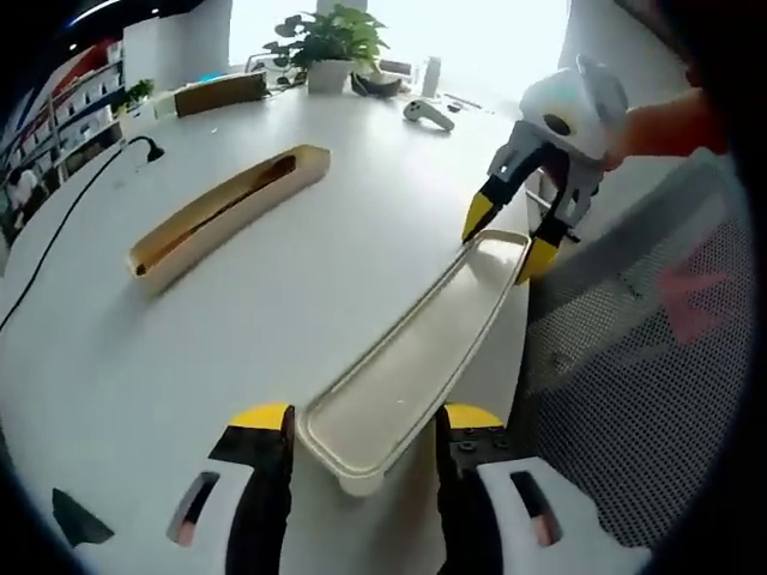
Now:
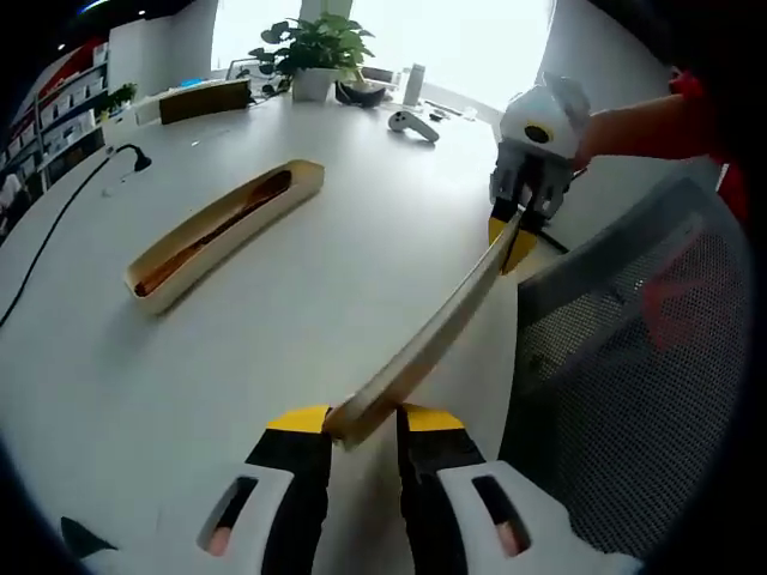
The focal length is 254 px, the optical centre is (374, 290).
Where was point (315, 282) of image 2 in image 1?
[313, 263]
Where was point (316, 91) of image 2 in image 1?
[332, 83]
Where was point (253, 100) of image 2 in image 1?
[268, 92]
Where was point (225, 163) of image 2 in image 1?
[238, 152]
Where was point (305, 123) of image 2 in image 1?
[320, 114]
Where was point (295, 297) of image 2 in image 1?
[291, 278]
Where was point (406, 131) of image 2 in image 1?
[421, 120]
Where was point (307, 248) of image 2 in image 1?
[308, 230]
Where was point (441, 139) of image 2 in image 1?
[457, 128]
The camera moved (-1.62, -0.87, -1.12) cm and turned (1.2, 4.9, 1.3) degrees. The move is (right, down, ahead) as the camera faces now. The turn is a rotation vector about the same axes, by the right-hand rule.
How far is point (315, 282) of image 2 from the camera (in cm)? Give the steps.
Same point in image 1: (313, 263)
Lens distortion: small
Without the rotation = (313, 263) rotated by (-1.2, -4.9, -1.3) degrees = (289, 269)
Parallax in x = 289 − 315 = -26 px
Pixels from centre = 289 − 374 = -85 px
Depth = (focal length × move right − pixels from centre × move ahead) / parallax = (254 × (-1.62) − (-85) × (-1.12)) / (-26) = (-411.48 − 95.2) / (-26) = -506.68 / (-26) = 19.5 cm
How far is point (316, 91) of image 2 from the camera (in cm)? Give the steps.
Same point in image 1: (332, 83)
Lens distortion: too large to triangulate
Estimated depth ≈ 66.2 cm
